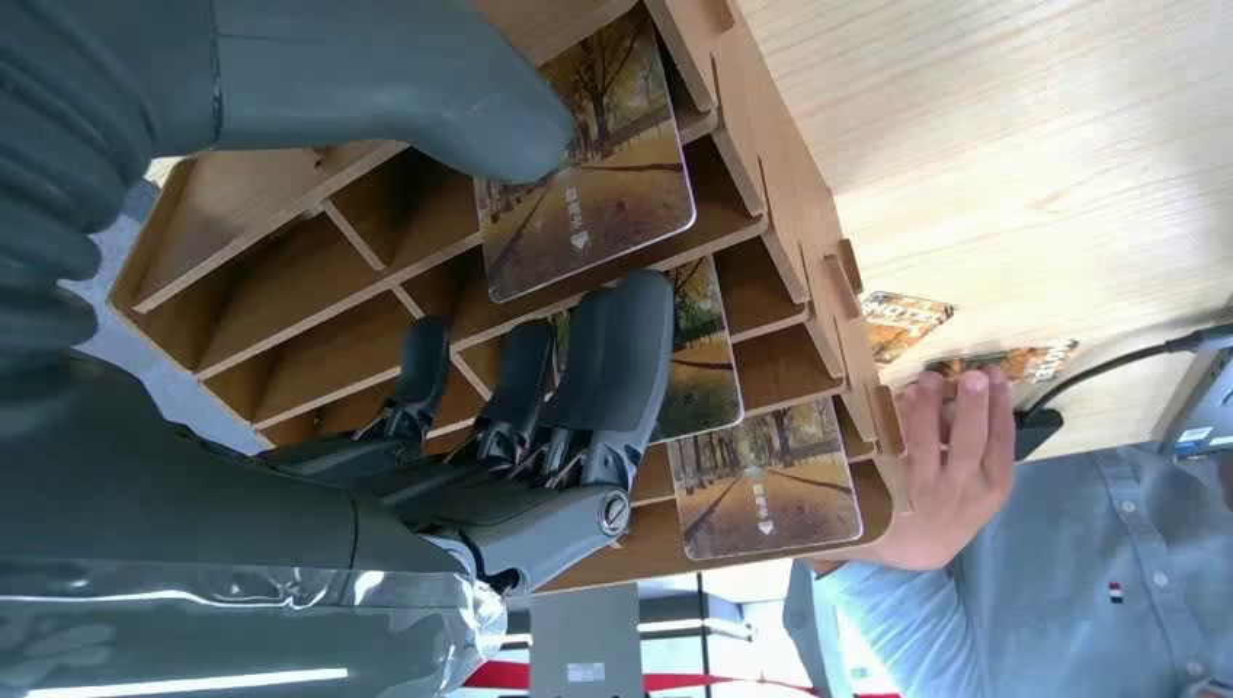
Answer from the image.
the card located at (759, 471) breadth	5 centimetres
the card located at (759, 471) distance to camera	18 centimetres
